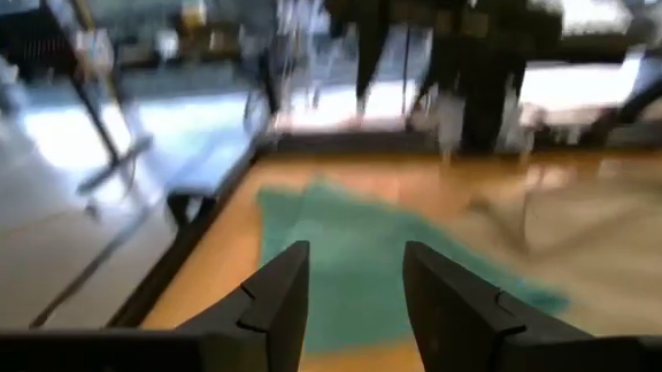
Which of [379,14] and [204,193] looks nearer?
[379,14]

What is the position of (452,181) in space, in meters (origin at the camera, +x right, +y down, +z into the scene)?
(0.164, -0.005, 0.507)

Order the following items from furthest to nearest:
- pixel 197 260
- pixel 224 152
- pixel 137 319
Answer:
pixel 224 152
pixel 197 260
pixel 137 319

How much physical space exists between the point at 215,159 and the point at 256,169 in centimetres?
212.3

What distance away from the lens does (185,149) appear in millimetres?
2810

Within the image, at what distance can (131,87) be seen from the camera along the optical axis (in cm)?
366.7

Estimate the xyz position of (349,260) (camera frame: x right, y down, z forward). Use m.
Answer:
(0.020, 0.081, 0.404)

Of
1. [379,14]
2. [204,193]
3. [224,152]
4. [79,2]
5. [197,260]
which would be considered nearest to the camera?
[379,14]

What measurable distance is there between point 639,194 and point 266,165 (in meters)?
0.496

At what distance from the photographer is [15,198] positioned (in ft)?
8.258

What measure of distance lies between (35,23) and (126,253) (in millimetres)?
1192

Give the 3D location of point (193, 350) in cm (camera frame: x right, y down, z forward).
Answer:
(-1.3, 1.5, 3.4)

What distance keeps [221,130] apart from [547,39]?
9.772 feet

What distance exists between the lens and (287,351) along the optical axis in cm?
7.4

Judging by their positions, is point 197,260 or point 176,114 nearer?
point 197,260

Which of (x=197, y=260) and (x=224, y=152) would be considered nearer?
(x=197, y=260)

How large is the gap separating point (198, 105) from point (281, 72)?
1.718 m

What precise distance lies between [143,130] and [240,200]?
10.431 feet

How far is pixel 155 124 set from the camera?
3.344m

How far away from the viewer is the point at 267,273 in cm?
8.1

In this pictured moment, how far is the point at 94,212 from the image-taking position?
220.7 centimetres

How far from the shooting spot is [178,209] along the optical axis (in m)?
0.513

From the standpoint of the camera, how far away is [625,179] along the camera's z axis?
427 millimetres
